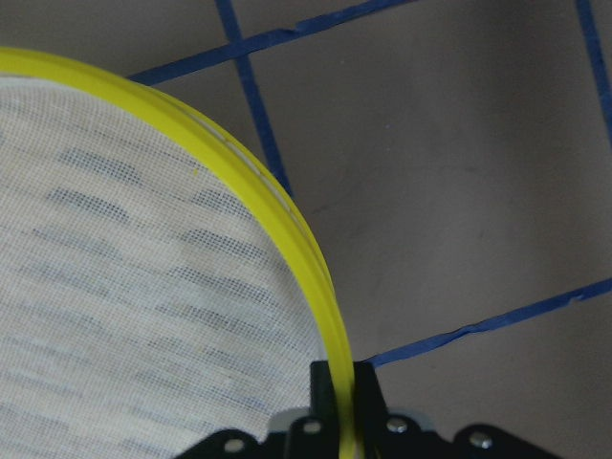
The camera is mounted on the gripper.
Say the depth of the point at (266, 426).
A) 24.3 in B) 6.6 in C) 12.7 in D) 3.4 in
B
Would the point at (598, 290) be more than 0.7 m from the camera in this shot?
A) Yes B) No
B
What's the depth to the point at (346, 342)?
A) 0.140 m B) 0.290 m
A
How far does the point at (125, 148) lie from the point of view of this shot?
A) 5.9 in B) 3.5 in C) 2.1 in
A
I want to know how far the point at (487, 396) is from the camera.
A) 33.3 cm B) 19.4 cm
A
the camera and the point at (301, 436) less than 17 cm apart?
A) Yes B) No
A
